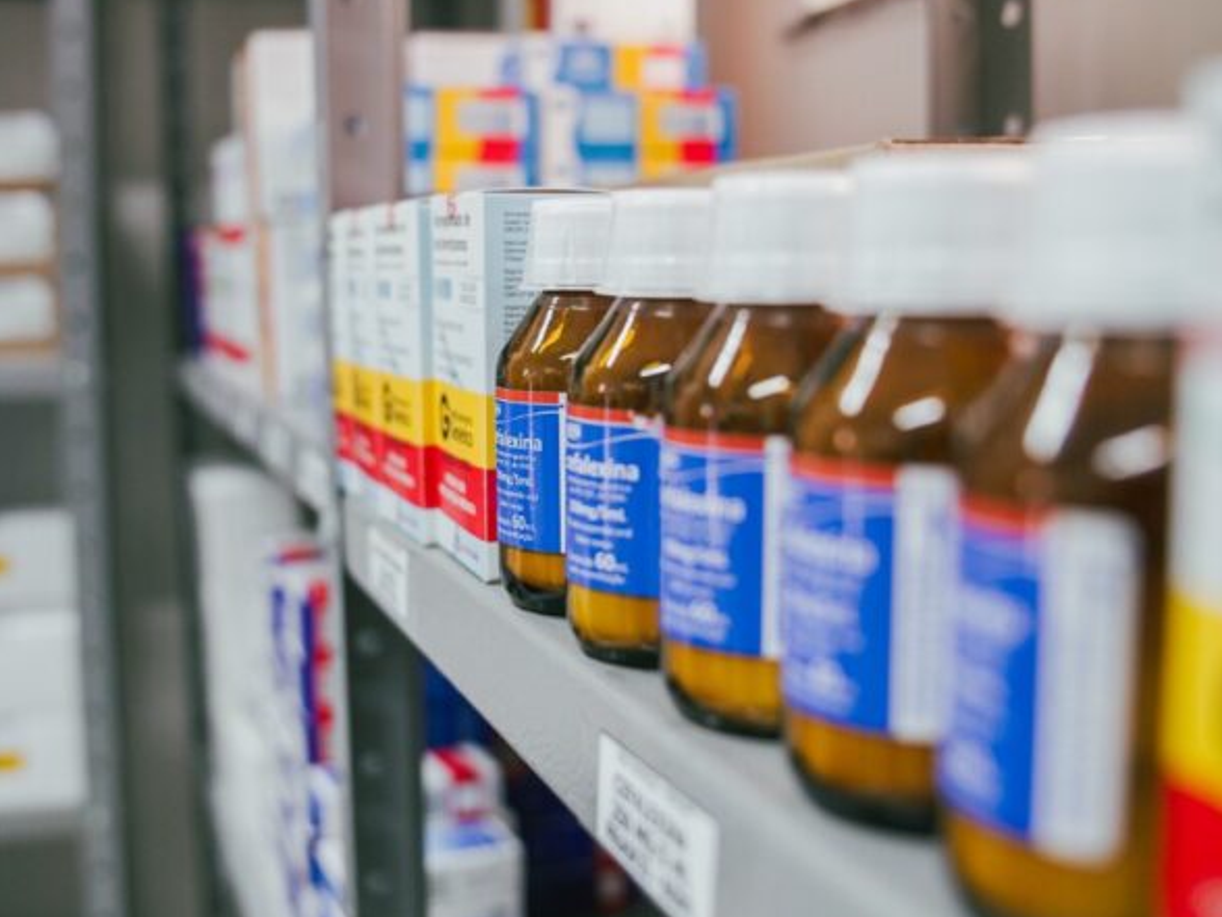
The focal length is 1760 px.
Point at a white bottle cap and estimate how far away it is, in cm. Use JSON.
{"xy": [1110, 223], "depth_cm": 25.8}
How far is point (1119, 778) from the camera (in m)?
0.257
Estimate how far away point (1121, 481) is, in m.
0.258
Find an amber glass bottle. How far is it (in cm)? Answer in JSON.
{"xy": [1073, 554], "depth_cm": 25.5}
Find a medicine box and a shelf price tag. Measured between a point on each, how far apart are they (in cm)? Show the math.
Medicine box: at (472, 360), depth ≈ 48.6 cm
Shelf price tag: at (659, 839), depth ≈ 35.4 cm
Offset across the image ≈ 10.8 cm
Depth offset = 48.6 - 35.4 = 13.2 cm
Total distance = sqrt(offset across the image^2 + depth offset^2) = sqrt(10.8^2 + 13.2^2) = 17.1 cm
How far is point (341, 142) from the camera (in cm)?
64.5
